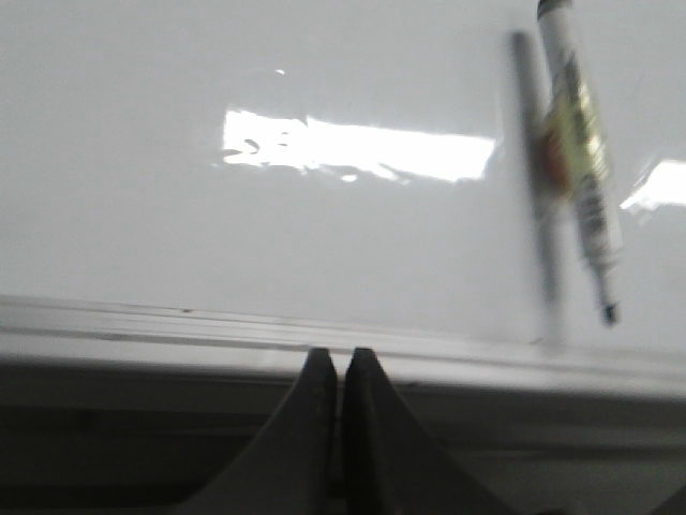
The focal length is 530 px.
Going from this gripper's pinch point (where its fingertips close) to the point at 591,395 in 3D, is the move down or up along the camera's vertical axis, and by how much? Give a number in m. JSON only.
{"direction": "down", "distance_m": 0.027}

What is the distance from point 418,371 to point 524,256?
6.8 cm

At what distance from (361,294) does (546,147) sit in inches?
4.30

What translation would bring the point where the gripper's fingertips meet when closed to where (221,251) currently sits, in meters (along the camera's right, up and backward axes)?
(-0.040, 0.028, -0.056)

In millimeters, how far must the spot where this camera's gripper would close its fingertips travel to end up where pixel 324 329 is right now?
62

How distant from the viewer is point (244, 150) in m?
0.183

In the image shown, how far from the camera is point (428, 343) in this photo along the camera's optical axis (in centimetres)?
18.9

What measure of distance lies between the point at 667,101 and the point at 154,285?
9.92 inches

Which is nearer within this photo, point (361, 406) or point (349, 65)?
point (361, 406)

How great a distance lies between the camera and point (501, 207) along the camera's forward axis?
0.215 meters

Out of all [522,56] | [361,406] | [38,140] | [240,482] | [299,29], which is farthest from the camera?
[522,56]

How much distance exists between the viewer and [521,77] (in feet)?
0.764

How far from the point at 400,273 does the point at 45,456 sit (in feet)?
0.405

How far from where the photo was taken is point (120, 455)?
0.518 feet

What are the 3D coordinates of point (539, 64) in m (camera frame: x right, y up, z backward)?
(0.088, 0.076, -0.238)

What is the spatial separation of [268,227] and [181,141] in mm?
40

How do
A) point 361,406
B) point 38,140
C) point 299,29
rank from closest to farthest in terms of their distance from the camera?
1. point 361,406
2. point 38,140
3. point 299,29

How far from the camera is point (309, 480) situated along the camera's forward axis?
0.067 m

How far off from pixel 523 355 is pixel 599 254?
50 mm

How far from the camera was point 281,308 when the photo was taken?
0.175 m

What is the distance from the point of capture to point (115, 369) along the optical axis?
0.152 m

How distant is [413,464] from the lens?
7.2cm

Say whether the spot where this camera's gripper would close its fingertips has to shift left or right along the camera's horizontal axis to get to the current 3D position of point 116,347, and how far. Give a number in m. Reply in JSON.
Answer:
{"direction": "left", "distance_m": 0.066}

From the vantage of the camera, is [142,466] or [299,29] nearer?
[142,466]

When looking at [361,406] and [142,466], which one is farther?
[142,466]

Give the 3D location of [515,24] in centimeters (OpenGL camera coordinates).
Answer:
(7.6, 9.4, -23.8)

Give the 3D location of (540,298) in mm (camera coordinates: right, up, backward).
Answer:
(79, -25, -212)
